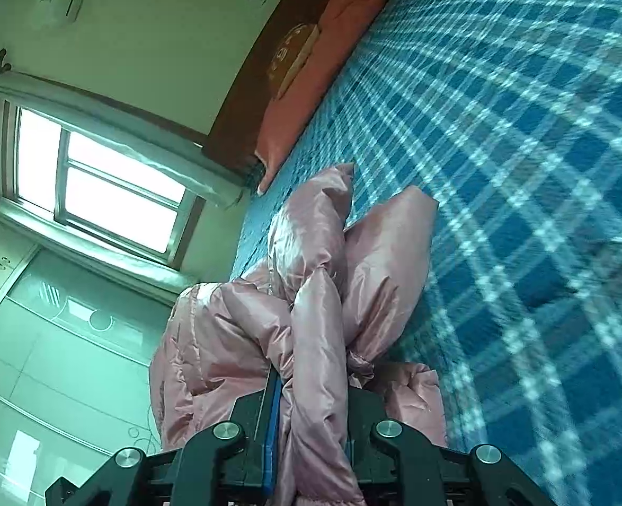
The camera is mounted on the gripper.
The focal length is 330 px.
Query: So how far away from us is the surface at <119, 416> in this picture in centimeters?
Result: 156 centimeters
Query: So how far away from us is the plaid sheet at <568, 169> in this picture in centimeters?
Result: 12 centimeters
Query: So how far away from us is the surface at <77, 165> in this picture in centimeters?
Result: 186 centimeters
